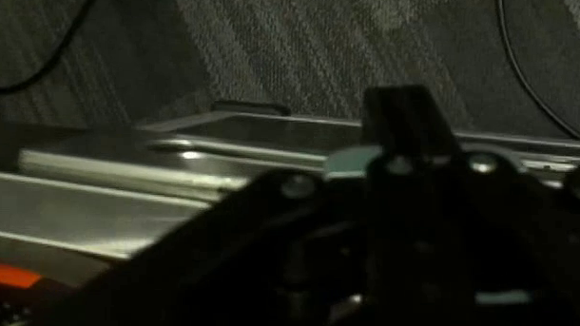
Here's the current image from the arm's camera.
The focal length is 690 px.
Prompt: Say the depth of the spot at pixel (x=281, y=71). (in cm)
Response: 117.7 cm

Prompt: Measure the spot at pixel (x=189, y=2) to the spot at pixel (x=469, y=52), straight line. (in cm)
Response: 50.7 cm

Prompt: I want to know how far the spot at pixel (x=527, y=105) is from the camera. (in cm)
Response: 102.8 cm

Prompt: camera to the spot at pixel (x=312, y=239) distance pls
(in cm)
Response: 12.5 cm

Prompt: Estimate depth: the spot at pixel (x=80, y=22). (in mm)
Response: 1345 mm

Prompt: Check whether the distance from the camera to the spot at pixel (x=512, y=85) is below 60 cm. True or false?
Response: False

